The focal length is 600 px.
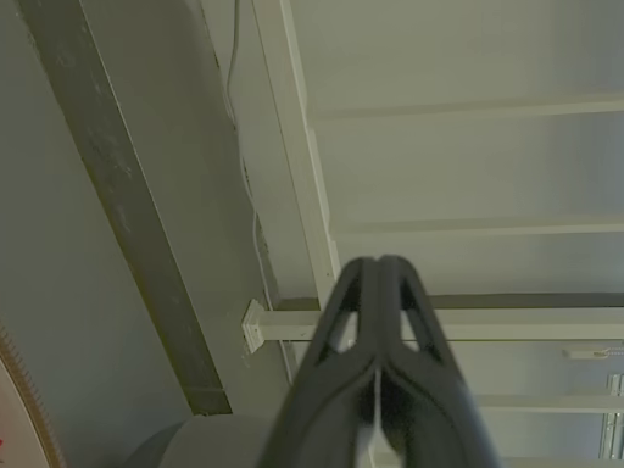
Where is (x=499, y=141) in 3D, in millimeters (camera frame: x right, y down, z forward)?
(310, -153, 974)

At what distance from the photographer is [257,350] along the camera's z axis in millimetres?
1113

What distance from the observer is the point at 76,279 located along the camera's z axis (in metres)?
0.742

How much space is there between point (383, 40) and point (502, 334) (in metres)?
0.522

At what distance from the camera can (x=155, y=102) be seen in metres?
0.798

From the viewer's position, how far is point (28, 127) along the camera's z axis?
67.7 cm

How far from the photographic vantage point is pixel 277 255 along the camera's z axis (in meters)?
1.177

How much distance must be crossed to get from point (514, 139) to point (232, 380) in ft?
2.020

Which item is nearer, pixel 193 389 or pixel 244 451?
pixel 244 451

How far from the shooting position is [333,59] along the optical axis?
0.998 meters

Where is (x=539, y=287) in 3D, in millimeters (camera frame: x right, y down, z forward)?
(430, 100, 1101)

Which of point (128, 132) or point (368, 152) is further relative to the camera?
point (368, 152)

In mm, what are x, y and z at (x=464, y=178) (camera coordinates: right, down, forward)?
(265, -97, 1022)

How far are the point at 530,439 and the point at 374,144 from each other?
686 millimetres

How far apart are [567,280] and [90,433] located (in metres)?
0.834

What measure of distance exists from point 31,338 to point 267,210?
1.760 feet

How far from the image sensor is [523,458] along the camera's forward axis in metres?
1.194

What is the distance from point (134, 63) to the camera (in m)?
0.758

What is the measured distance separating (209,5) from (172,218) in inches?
14.42

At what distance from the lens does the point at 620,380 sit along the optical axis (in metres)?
1.070
